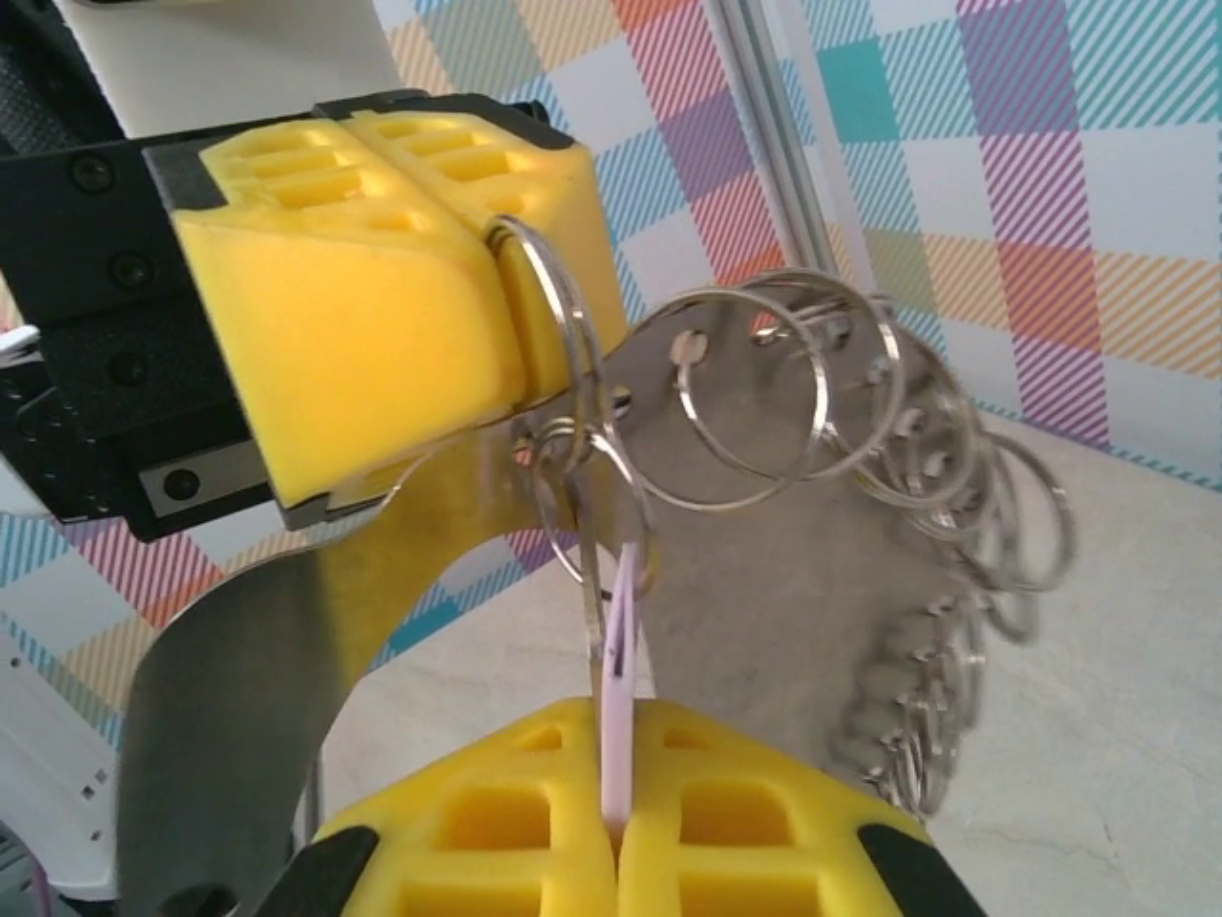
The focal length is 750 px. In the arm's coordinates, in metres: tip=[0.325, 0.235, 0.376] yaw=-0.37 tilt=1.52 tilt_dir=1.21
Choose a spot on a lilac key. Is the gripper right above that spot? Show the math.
Lilac key: pixel (615, 696)
Going straight down, the gripper lands at: (614, 744)
Error right in the image ≈ 0.007 m
Error up in the image ≈ -0.011 m (measured parallel to the ground, though from here the point appears above the landing spot)
Image right, in the arm's axes = (cos(yaw), sin(yaw)) = (cos(-0.37), sin(-0.37)) = (0.932, -0.362)
Image up, in the arm's axes = (-sin(yaw), cos(yaw)) = (0.362, 0.932)
Move = error right × image right + error up × image up = 0.007 × (0.932, -0.362) + (-0.011) × (0.362, 0.932) = (0.003, -0.013) m
Target = tip + move = (0.325, 0.235) + (0.003, -0.013) = (0.328, 0.222) m
Length of the move = √(0.003² + (-0.013)²) = 0.013 m
Lined up (within 0.02 m)? 0.013 < 0.02, so yes
